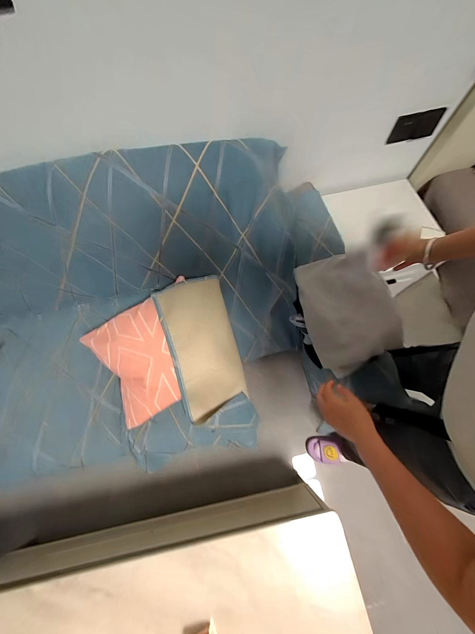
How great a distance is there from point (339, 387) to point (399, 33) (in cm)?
87.8

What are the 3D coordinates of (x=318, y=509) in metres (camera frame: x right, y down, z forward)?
(0.250, 0.597, 0.753)

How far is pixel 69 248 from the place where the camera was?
2.614ft

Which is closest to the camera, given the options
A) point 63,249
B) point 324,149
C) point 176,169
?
point 176,169

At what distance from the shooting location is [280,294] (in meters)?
0.955

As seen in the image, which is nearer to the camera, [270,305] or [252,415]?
[252,415]

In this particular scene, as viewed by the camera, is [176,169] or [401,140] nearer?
[176,169]

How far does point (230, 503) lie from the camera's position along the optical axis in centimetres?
97.4

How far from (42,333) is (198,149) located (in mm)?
853

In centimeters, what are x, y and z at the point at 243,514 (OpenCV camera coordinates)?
(2.3, 68.7, 84.7)

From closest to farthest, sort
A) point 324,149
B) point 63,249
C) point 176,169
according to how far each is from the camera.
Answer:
1. point 176,169
2. point 63,249
3. point 324,149

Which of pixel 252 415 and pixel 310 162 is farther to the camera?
pixel 310 162

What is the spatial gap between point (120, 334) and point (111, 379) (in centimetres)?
19.2

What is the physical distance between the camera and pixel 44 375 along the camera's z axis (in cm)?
87.5

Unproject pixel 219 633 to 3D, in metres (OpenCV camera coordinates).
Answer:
(-0.046, 0.817, 0.627)

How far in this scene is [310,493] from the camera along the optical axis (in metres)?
0.907

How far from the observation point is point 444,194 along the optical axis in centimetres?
105.9

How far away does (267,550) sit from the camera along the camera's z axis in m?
0.693

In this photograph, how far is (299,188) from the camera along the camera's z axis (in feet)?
3.332

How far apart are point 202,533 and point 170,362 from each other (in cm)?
55.2

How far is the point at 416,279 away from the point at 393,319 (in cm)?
70.2

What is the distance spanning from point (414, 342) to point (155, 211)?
130.5cm

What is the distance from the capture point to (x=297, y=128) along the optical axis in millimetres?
773
